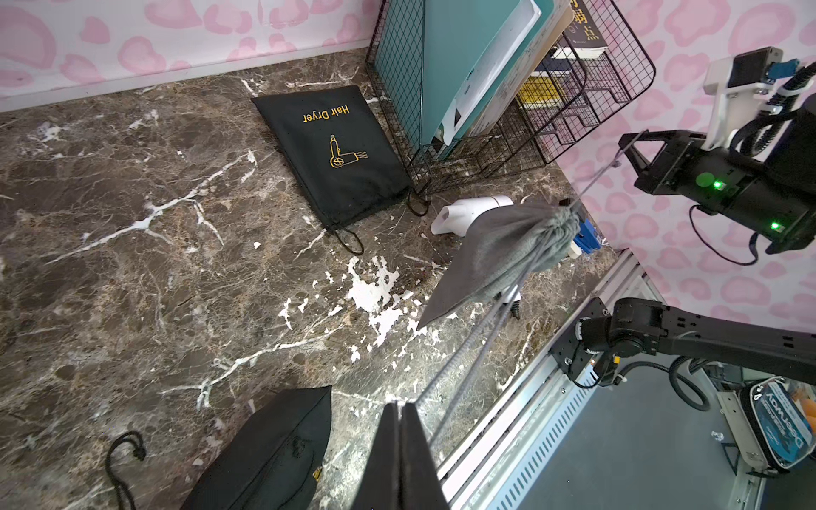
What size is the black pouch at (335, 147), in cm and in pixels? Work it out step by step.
Physical span ≈ 23.5 cm
Edge pixels: (304, 91), (372, 213)
Span in the image = √((372 - 304)² + (213 - 91)²) = 140 px
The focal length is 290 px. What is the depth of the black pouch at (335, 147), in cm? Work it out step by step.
Depth = focal length · physical span / span in the image = 290 · 23.5 / 140 = 48.7 cm
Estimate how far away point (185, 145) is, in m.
0.44
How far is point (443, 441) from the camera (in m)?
0.45
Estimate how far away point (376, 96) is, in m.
0.60
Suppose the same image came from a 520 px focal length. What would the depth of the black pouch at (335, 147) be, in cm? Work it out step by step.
Depth = focal length · physical span / span in the image = 520 · 23.5 / 140 = 87.3 cm
